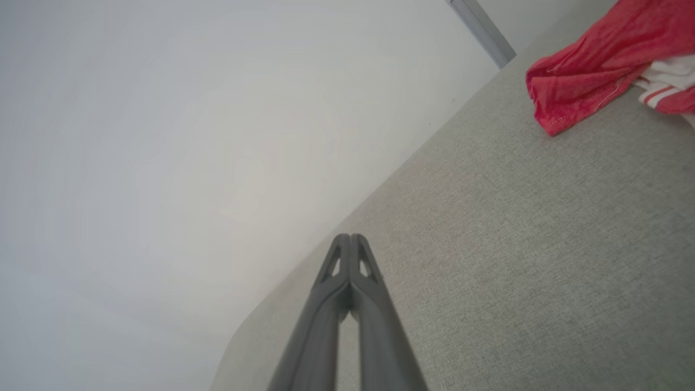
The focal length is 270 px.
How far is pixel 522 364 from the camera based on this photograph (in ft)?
0.52

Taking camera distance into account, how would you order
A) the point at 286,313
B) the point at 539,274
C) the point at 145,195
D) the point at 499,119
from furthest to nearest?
the point at 145,195 → the point at 286,313 → the point at 499,119 → the point at 539,274

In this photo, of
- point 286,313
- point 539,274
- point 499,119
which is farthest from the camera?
point 286,313

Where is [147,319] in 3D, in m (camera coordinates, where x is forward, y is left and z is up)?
(0.747, 0.569, -0.294)

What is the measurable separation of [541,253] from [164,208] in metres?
0.70

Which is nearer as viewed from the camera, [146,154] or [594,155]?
[594,155]

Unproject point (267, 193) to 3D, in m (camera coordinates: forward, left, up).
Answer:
(0.611, 0.182, 0.052)

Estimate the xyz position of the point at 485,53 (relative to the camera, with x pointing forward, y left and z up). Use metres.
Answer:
(0.524, -0.271, 0.321)

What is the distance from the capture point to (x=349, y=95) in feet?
1.78

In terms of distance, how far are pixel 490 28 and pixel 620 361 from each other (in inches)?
23.22

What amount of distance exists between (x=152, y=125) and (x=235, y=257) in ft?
1.12

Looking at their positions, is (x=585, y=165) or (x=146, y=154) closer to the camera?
(x=585, y=165)

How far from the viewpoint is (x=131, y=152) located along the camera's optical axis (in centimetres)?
55.1

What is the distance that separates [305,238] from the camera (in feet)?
2.18

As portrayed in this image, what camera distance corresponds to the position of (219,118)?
539mm

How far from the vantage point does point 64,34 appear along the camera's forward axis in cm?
44.1

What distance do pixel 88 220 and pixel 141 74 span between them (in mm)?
367

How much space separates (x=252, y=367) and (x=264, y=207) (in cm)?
33.0

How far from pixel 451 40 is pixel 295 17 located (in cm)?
29.7

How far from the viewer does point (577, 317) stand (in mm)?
151

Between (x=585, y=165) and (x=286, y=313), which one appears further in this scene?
(x=286, y=313)

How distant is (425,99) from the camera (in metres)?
0.55

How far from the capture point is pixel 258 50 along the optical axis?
1.662 ft
